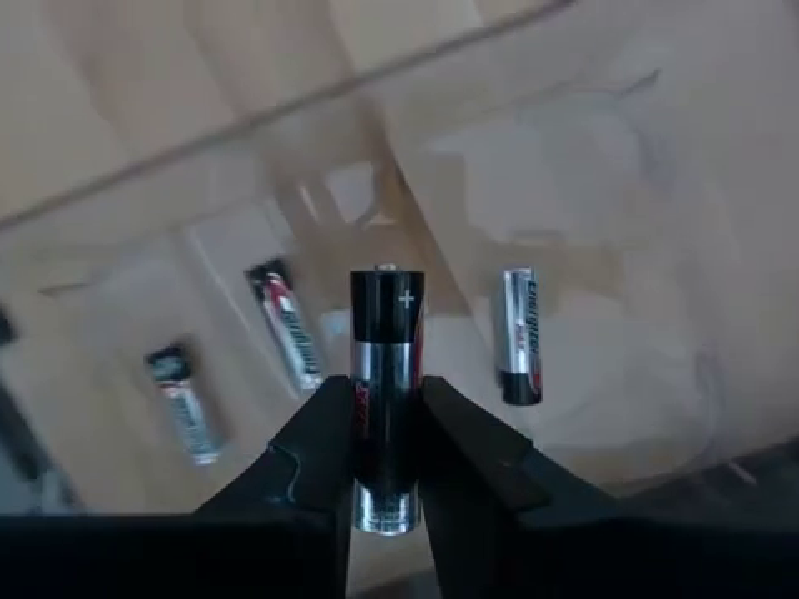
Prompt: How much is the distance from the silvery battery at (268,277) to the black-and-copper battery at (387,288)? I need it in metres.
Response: 0.119 m

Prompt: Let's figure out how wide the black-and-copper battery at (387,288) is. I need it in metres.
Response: 0.011 m

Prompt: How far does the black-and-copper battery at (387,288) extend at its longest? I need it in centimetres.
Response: 4.7 cm

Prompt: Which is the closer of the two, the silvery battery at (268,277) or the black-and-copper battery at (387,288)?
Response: the black-and-copper battery

